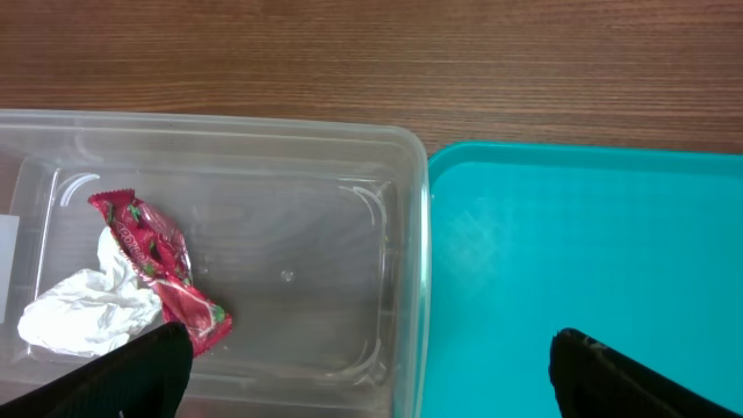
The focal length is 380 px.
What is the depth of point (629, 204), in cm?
30.2
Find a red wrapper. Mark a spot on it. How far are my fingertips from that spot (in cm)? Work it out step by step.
Where the fingertips would meet: at (369, 344), depth ≈ 9.5 cm
Red wrapper: at (148, 233), depth ≈ 27.1 cm
Ahead = object depth − fingertip depth = 27.1 − 9.5 = 17.6 cm
Right of the fingertips ≈ -16.2 cm
Down from the fingertips ≈ -1.7 cm
Straight-line distance = √(ahead² + right² + down²) = √(17.6² + (-16.2)² + (-1.7)²) = 24.0 cm
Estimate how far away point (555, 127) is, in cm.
31.4
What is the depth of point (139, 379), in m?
0.07
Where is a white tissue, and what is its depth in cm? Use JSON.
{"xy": [84, 318], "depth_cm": 24.9}
